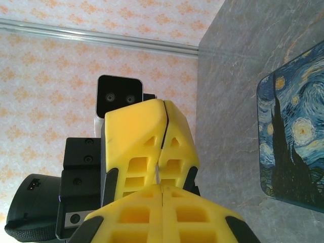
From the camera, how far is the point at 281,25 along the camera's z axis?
309mm

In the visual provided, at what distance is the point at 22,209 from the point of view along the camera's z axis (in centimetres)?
17.8

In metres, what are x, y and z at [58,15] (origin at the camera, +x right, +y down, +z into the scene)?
(-0.375, -0.371, 0.700)

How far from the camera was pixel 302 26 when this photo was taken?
0.27 m

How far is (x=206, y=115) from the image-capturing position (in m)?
0.62

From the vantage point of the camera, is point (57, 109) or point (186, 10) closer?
point (186, 10)

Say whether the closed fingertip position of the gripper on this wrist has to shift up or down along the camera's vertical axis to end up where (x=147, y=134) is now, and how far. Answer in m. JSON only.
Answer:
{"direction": "up", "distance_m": 0.029}

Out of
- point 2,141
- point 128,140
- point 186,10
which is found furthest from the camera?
point 2,141

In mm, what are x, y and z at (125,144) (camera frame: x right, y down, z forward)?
(-18, 11, 91)

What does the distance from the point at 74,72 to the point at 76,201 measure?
73.7 centimetres

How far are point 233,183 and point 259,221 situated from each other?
99mm

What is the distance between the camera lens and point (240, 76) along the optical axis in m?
0.42

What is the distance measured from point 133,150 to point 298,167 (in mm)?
149

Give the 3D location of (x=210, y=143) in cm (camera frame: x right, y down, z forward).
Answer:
(13.2, 6.8, 56.6)

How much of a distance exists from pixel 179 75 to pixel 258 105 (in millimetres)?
622

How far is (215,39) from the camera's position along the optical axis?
23.36 inches

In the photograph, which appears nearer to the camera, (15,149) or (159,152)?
(159,152)

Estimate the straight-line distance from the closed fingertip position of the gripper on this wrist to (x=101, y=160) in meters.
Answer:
0.04

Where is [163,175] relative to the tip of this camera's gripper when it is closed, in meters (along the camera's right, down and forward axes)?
(-0.001, -0.006, 0.009)

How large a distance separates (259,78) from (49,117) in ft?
2.32

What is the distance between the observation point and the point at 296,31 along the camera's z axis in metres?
0.28

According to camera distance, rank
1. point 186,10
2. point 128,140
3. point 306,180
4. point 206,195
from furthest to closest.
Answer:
point 186,10 → point 206,195 → point 306,180 → point 128,140

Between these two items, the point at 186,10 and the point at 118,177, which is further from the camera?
the point at 186,10

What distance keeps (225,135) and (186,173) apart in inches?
15.44

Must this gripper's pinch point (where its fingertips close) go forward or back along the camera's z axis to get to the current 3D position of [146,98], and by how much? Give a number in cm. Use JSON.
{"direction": "forward", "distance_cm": 9.7}

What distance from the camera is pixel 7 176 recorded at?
0.69 meters

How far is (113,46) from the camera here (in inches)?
31.68
